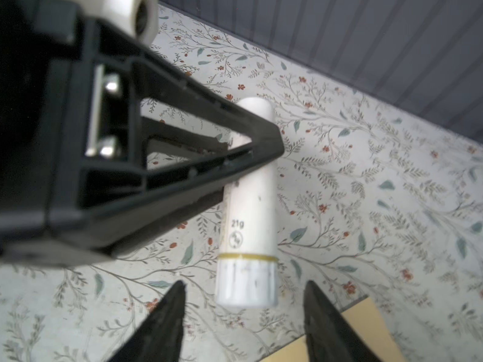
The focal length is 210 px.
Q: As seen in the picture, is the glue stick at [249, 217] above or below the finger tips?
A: above
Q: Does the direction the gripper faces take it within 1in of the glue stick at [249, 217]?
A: nope
